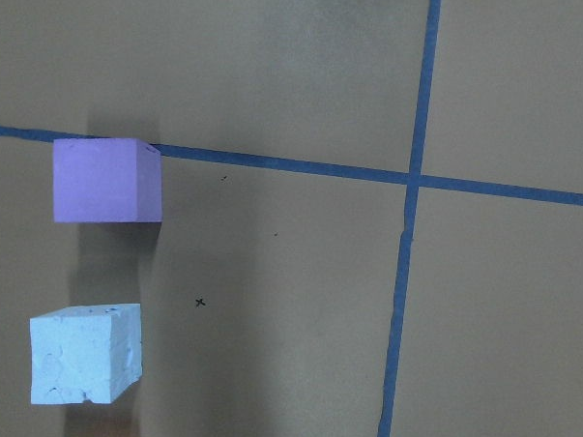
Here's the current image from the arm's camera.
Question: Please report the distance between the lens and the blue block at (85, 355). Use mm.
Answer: approx. 314 millimeters

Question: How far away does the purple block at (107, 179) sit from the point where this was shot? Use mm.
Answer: approx. 318 millimeters

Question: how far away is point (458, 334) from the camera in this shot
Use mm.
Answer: approx. 376 millimeters

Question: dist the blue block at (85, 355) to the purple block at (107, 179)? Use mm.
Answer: approx. 124 millimeters

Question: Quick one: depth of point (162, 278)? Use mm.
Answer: approx. 377 millimeters

